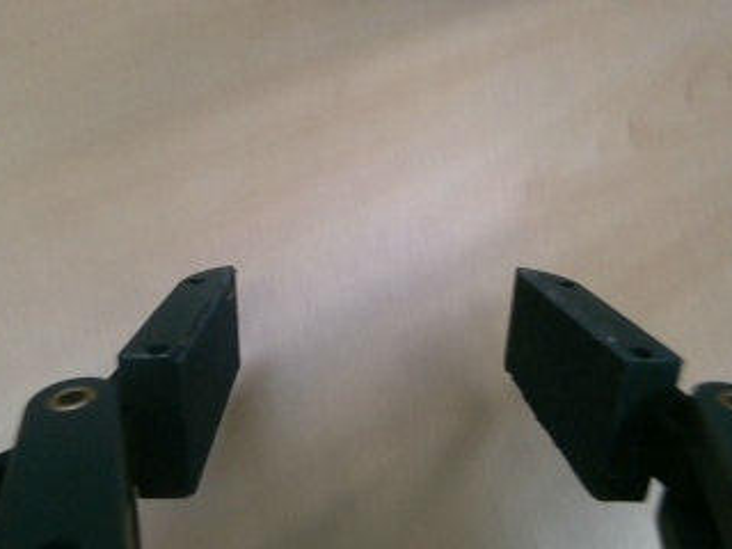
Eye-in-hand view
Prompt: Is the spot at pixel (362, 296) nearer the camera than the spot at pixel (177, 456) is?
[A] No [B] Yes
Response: [A] No

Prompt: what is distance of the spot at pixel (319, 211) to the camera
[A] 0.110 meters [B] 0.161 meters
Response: [B] 0.161 meters

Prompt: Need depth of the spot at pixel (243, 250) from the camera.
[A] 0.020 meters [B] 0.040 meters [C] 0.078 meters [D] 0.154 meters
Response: [D] 0.154 meters

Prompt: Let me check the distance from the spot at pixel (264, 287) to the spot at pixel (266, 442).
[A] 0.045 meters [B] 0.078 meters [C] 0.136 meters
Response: [A] 0.045 meters

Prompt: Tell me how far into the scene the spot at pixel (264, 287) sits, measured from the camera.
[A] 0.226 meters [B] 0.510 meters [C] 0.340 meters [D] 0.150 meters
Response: [D] 0.150 meters

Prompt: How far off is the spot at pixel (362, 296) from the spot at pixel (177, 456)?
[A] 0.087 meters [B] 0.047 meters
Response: [A] 0.087 meters

